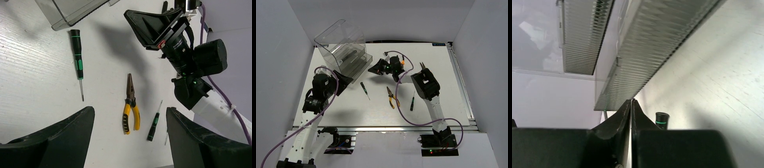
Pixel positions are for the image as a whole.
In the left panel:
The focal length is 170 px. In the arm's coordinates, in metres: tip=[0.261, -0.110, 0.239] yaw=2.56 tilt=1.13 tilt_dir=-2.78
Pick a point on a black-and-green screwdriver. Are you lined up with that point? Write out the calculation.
Black-and-green screwdriver: at (78, 58)
Going straight down, the gripper lands at: (31, 96)
Error right in the picture ≈ 0.081 m
Error up in the picture ≈ 0.073 m
Picture right, in the arm's axes = (cos(yaw), sin(yaw)) = (cos(2.56), sin(2.56)) = (-0.836, 0.549)
Picture up, in the arm's axes = (-sin(yaw), cos(yaw)) = (-0.549, -0.836)
Move = error right · picture right + error up · picture up = 0.081 · (-0.836, 0.549) + 0.073 · (-0.549, -0.836) = (-0.108, -0.017) m
Goal = tip + move = (0.261, -0.110) + (-0.108, -0.017) = (0.153, -0.127) m
Length of the move = √((-0.108)² + (-0.017)²) = 0.109 m
Lined up (within 0.02 m)? 0.109 ≥ 0.02, so no
